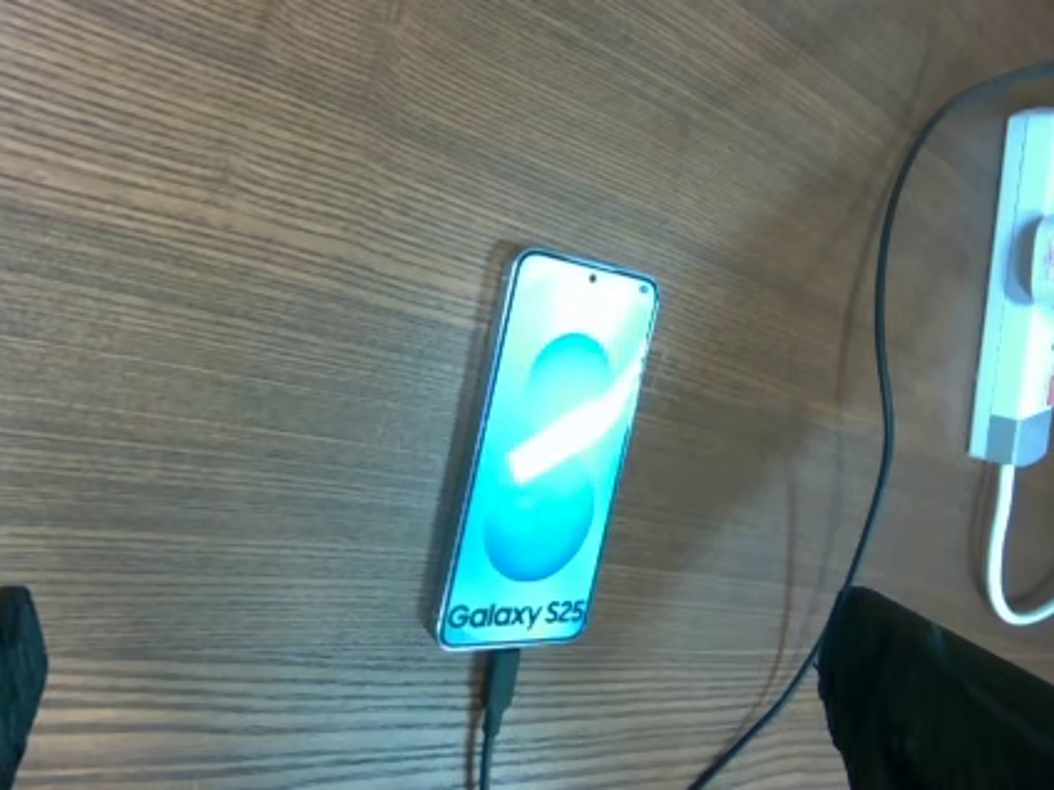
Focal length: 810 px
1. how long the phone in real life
14.5 centimeters
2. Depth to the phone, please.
29.1 centimeters
